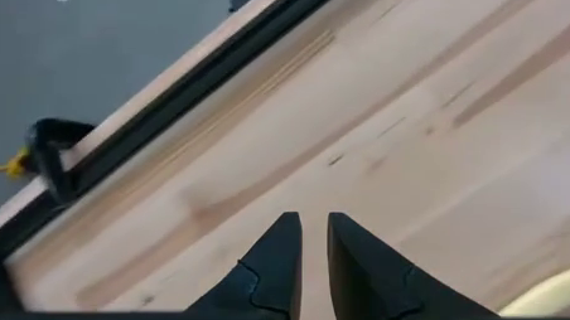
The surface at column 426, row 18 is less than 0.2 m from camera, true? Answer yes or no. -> no
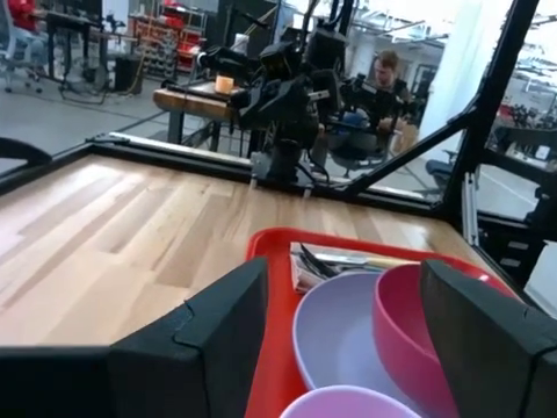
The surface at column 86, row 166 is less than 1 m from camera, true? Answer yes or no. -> yes
